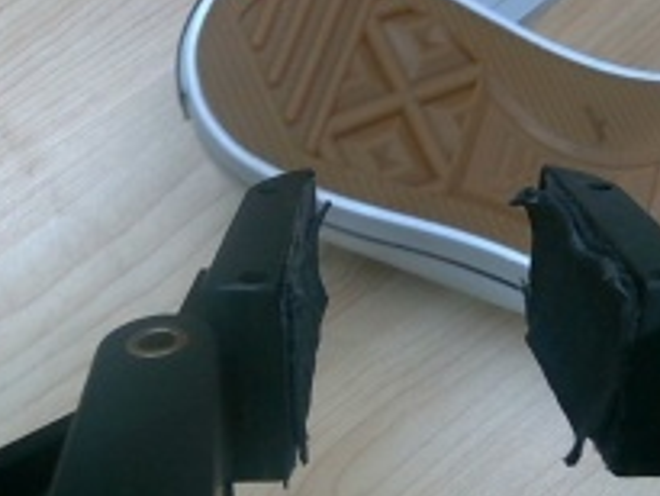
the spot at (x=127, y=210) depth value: 24.0 cm
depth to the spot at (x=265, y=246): 9.1 cm
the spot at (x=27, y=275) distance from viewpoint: 23.6 cm
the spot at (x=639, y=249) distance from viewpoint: 8.3 cm
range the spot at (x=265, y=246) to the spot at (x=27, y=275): 17.2 cm
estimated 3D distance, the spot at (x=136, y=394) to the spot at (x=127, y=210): 17.9 cm
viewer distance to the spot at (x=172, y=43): 25.0 cm
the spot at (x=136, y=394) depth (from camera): 6.9 cm
